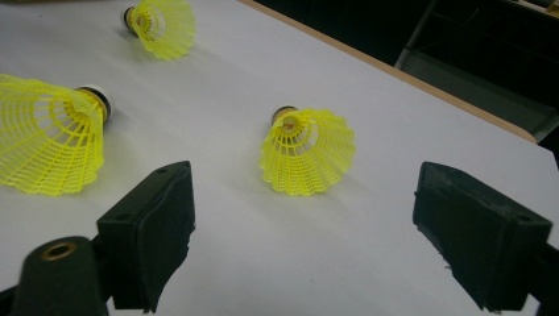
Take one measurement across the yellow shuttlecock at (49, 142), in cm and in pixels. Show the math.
Physical size ≈ 5.9 cm
Edges: (43, 193), (56, 86)
Size in the image = √((56 - 43)² + (193 - 86)²) = 108 px
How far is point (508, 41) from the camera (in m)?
1.314
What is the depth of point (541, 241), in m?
0.063
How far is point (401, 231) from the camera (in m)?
0.198
